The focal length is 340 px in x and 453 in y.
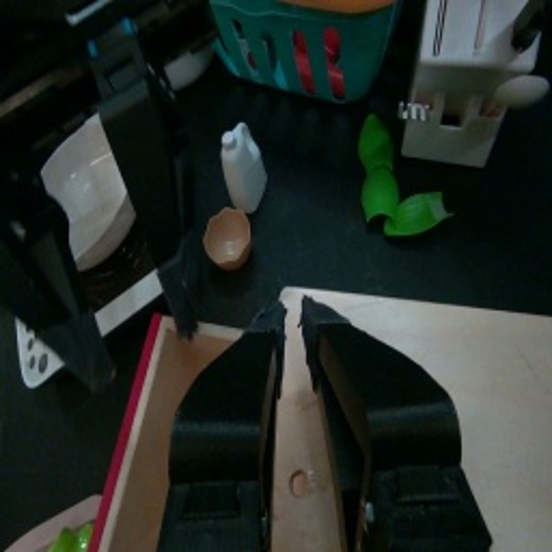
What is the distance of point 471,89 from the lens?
227 millimetres

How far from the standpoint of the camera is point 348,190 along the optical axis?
0.313m

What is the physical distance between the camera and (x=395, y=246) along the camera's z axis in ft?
0.932

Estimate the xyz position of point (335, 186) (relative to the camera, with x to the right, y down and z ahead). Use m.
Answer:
(0.054, -0.062, 0.318)

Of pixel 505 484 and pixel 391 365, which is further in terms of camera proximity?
pixel 505 484

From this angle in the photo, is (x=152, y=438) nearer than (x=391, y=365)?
No

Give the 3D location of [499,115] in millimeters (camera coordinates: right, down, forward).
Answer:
(161, -87, 243)

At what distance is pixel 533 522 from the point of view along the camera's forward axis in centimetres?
12.9

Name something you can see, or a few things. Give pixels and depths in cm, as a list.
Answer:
- white rack (464, 87): 22.8 cm
- white bottle (242, 167): 28.8 cm
- green toy (378, 192): 28.8 cm
- teal basket (302, 44): 30.1 cm

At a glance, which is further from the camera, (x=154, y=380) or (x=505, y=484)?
(x=154, y=380)

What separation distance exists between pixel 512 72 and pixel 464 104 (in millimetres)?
39

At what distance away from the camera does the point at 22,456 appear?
0.293 meters

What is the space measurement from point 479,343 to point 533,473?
0.042 metres

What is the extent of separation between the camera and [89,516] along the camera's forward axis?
25.2 cm

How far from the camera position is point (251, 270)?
301 millimetres

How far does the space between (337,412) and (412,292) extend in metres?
0.179

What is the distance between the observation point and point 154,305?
0.979 feet

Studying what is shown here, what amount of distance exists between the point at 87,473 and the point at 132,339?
8.8 cm
